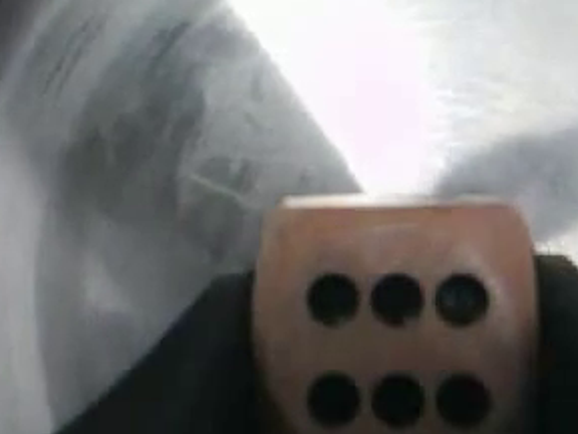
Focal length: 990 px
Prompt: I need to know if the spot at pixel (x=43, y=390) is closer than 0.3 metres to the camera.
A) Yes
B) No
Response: A

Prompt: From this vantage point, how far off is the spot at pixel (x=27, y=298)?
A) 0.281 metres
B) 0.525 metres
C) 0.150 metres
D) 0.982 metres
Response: C

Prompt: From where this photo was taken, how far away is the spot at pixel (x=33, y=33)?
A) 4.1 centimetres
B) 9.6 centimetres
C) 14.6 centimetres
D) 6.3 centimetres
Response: C

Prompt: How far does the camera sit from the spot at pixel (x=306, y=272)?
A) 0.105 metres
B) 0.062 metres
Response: A

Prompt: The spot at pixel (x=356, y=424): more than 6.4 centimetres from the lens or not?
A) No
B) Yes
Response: B

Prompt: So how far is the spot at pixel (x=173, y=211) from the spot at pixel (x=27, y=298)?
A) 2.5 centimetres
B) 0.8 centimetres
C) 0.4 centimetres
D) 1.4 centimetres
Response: A

